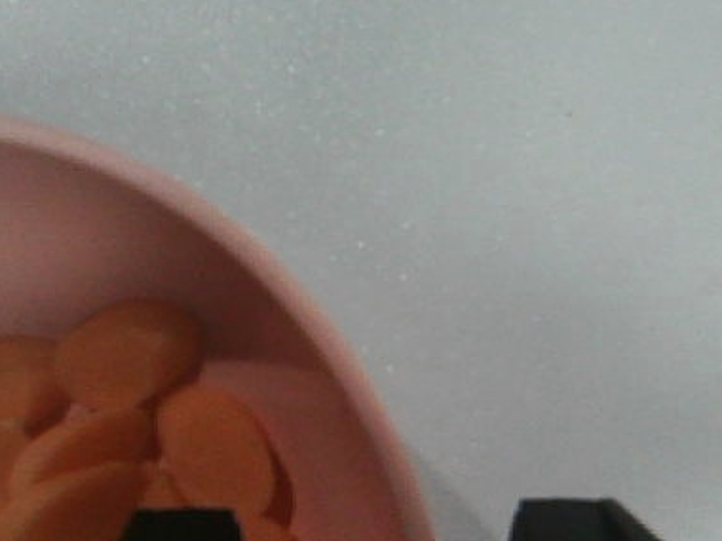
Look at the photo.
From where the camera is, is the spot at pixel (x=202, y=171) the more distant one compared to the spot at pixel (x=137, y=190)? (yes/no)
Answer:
Yes
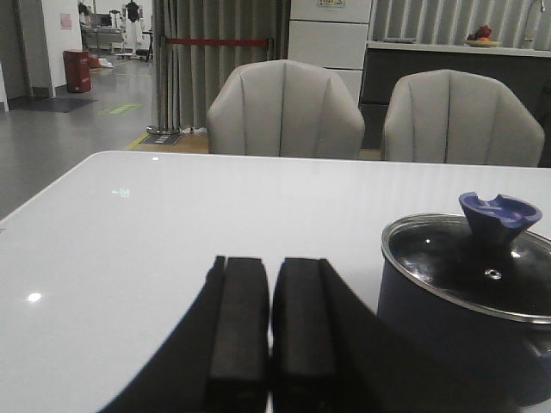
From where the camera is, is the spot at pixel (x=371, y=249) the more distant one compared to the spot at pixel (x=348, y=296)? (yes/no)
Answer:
Yes
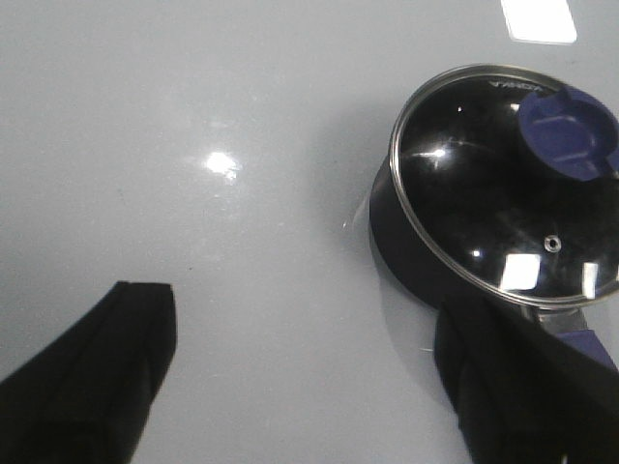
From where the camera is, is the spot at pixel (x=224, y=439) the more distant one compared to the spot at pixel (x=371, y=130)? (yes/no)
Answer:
No
